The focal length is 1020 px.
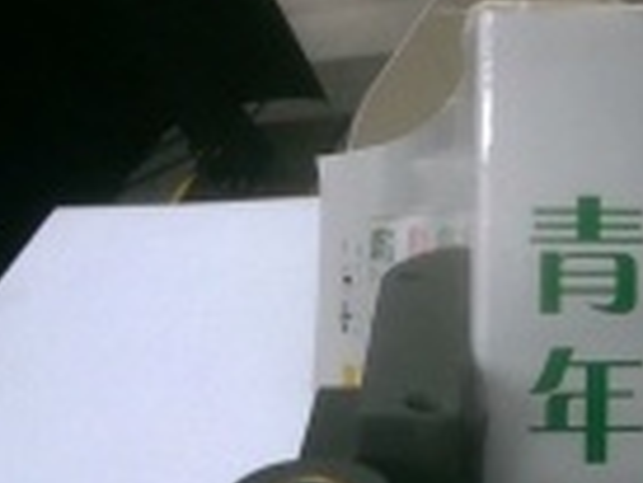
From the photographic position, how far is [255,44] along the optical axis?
1.712 meters

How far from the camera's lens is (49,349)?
61.4 centimetres

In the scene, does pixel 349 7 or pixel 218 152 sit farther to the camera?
pixel 349 7

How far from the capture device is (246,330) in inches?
21.13

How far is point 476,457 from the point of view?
0.271ft

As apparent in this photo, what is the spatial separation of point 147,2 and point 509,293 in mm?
1646

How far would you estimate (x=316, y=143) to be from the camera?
1861 millimetres

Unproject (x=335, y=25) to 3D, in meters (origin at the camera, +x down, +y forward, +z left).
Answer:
(-0.460, 2.205, -0.037)

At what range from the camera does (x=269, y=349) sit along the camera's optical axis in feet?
1.699

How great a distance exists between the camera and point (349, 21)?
2.185 m

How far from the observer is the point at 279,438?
1.541 ft

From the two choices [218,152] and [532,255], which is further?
[218,152]

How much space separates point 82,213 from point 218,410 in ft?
0.850

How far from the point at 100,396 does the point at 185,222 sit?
0.128 metres

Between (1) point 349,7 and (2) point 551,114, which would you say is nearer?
(2) point 551,114

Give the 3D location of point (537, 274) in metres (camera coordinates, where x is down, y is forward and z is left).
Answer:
(0.003, 0.086, -0.019)

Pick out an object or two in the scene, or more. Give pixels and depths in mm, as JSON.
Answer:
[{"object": "white book", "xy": [574, 400], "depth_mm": 84}]

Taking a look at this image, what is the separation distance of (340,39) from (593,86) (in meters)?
2.107
